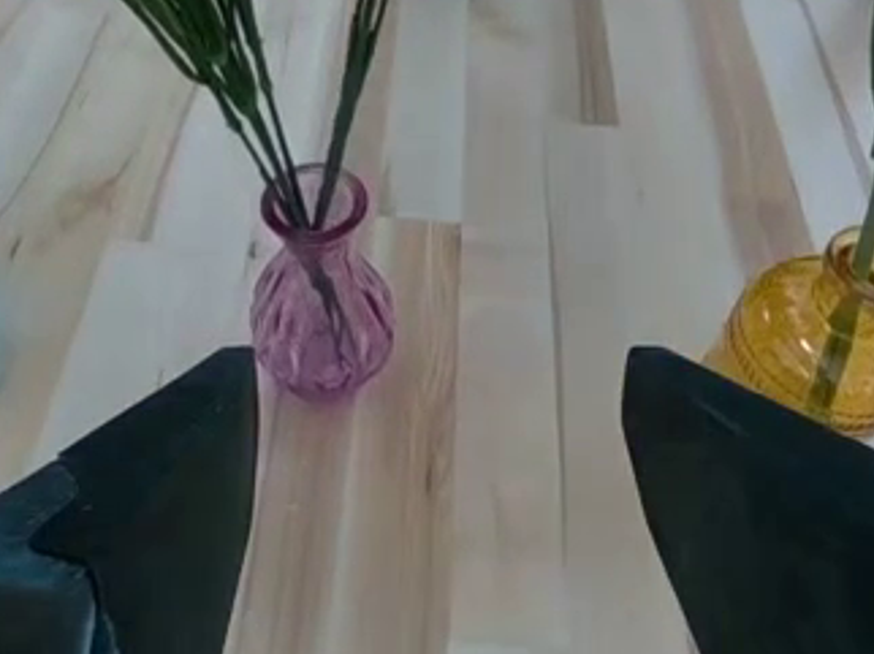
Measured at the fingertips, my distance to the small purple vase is 23.3 cm.
